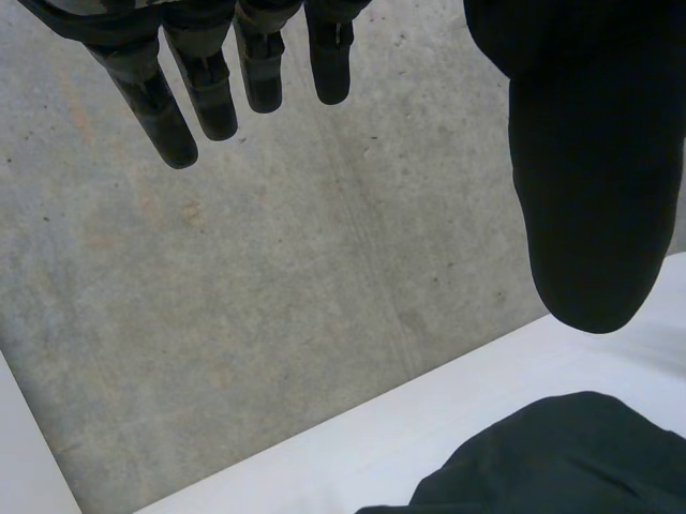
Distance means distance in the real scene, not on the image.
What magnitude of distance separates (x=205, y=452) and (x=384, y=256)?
44.0 cm

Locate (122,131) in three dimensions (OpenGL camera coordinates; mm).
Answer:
(-332, 195, -627)

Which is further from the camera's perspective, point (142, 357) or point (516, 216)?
point (516, 216)

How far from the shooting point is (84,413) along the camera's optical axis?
63.7 centimetres

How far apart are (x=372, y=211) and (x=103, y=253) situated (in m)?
0.429

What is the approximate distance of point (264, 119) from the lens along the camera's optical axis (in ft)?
2.214

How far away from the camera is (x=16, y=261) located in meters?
0.605

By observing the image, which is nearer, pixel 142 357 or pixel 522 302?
pixel 142 357

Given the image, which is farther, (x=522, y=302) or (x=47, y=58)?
(x=522, y=302)

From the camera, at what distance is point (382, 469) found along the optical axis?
54.3 cm

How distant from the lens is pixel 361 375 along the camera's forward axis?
2.421 feet

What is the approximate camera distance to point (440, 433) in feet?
1.897

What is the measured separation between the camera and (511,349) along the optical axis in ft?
2.426

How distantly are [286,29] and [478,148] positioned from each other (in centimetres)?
38.9

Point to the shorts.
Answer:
[547, 456]

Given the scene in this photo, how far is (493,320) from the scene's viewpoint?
0.794 m

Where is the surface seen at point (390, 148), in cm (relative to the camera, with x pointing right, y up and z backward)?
(8.1, 19.5, -72.7)

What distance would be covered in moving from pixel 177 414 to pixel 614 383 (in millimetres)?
650
